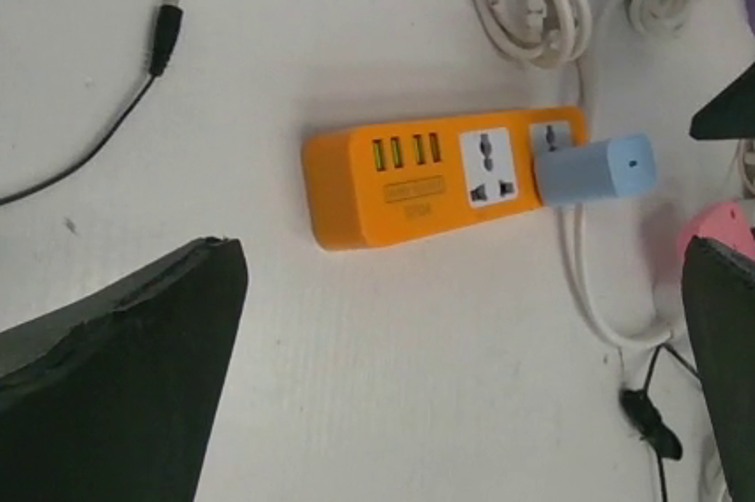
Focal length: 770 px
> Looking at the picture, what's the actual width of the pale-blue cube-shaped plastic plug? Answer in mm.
26 mm
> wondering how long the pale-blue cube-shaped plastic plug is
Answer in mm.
59 mm
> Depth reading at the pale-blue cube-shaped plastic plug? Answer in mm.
355 mm
